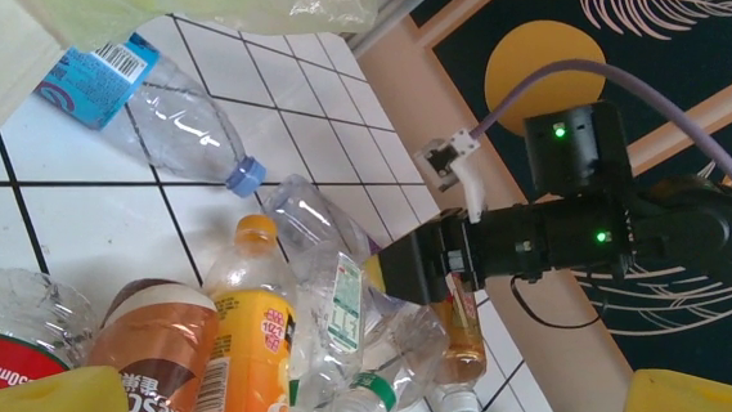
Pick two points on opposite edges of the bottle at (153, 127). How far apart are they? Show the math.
Real size ≈ 6.9 cm
Endpoints: (134, 156), (189, 76)
Size in pixels = √((189 − 134)² + (156 − 76)²) = 97 px
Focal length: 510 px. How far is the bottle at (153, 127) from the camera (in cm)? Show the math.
Distance from the camera = focal length × real size ÷ size in pixels = 510 × 6.9 ÷ 97 = 36.3 cm
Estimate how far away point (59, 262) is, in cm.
29.1
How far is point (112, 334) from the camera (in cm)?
23.9
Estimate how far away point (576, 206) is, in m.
0.380
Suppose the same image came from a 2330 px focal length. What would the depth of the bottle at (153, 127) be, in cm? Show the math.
Distance from the camera = focal length × real size ÷ size in pixels = 2330 × 6.9 ÷ 97 = 165.7 cm
